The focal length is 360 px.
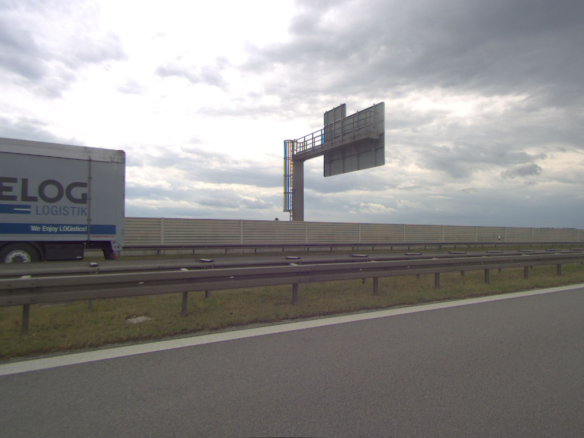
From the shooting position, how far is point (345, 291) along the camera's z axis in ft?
25.2

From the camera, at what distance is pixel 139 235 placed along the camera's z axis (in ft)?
40.2

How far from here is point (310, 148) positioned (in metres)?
25.2

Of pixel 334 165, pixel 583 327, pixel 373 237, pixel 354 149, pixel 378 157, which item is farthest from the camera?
pixel 373 237

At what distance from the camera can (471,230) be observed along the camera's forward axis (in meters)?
36.0

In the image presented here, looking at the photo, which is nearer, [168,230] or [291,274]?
[291,274]

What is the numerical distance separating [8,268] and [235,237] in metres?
18.1

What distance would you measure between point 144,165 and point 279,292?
7825 mm

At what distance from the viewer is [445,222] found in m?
34.0

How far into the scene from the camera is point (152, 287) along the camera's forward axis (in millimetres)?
4892

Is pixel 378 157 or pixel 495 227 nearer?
pixel 378 157

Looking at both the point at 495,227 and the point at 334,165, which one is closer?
the point at 334,165

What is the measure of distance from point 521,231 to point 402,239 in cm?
2003

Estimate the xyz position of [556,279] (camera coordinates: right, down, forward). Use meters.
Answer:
(7.36, 1.63, 10.16)

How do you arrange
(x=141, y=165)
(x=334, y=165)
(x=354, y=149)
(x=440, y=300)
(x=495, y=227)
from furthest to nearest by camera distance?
1. (x=495, y=227)
2. (x=334, y=165)
3. (x=354, y=149)
4. (x=141, y=165)
5. (x=440, y=300)

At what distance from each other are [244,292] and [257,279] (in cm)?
153

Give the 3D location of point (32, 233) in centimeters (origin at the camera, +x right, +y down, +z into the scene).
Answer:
(-786, 43, 1074)

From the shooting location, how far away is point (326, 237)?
1061 inches

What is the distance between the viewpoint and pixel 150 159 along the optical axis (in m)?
12.4

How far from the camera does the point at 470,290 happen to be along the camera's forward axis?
26.5 ft

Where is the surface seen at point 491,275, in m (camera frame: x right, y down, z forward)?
(5.69, 1.53, 10.33)

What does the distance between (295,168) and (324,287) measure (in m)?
20.2

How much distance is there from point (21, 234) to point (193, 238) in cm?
1171
